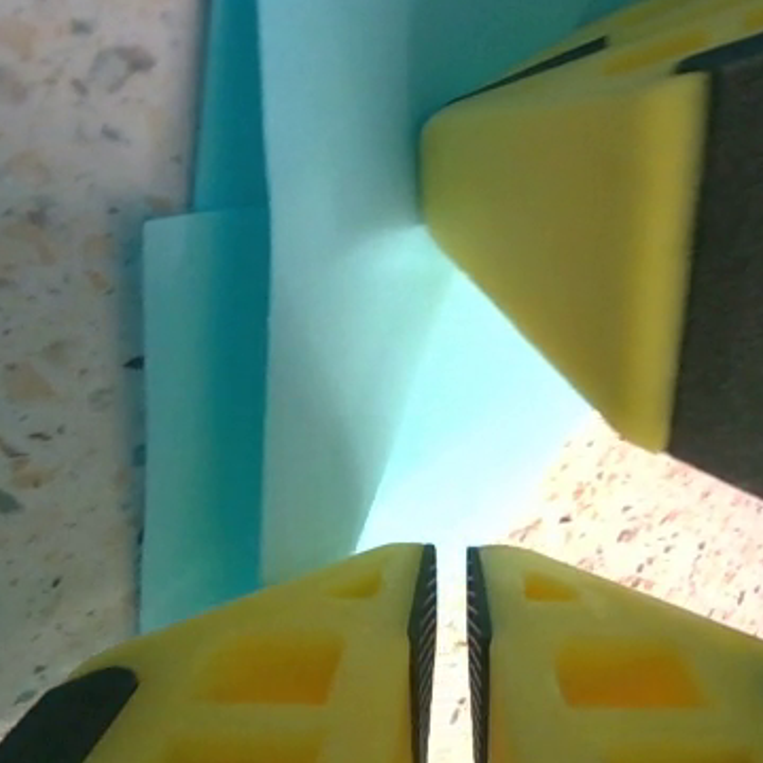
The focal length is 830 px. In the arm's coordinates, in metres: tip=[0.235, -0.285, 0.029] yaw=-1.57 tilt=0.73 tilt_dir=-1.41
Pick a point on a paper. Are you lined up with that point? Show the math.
Paper: at (335, 90)
Going straight down, the gripper lands at: (360, 507)
Error right in the image ≈ -0.001 m
Error up in the image ≈ 0.053 m
Image right, in the arm's axes = (cos(yaw), sin(yaw)) = (cos(-1.57), sin(-1.57)) = (0.001, -1.000)
Image up, in the arm's axes = (-sin(yaw), cos(yaw)) = (1.000, 0.001)
Move = error right × image right + error up × image up = -0.001 × (0.001, -1.000) + 0.053 × (1.000, 0.001) = (0.053, 0.001) m
New position = tip + move = (0.235, -0.285) + (0.053, 0.001) = (0.288, -0.284) m
Distance to move = √(0.053² + 0.001²) = 0.053 m
Lined up (within 0.02 m)? 0.053 ≥ 0.02, so no
